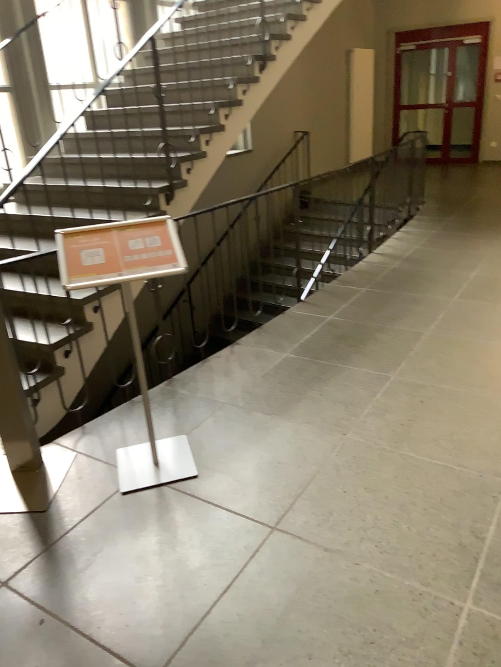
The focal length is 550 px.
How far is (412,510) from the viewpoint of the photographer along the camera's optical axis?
2.09 meters

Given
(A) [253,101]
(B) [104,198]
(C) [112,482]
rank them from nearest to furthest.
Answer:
(C) [112,482] < (B) [104,198] < (A) [253,101]

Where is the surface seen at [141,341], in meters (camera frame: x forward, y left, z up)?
(3.07, 0.60, -0.08)

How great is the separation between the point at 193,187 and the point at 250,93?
110cm

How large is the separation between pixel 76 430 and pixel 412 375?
1.83 m

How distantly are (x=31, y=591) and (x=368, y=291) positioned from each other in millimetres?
3237

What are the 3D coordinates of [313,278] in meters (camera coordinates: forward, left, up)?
(4.54, -0.52, 0.39)

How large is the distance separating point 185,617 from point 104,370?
181cm

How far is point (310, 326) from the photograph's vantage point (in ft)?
12.5

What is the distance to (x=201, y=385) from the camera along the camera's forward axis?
312cm

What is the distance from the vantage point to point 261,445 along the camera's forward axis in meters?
2.56

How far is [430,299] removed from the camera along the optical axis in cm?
413

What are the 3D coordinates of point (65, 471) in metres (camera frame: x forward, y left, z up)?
(2.45, 0.81, -0.64)

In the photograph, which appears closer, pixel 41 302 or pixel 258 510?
pixel 258 510

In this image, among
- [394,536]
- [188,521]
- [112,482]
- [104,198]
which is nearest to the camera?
[394,536]

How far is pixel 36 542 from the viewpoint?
2074mm

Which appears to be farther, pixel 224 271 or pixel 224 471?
pixel 224 271

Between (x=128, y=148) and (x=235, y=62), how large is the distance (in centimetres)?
110

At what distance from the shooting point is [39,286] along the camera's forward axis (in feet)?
8.70

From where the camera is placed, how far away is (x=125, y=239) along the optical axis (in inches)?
83.3

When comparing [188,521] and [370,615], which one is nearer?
[370,615]

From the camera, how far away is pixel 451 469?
7.58ft

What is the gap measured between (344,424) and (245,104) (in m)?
3.00
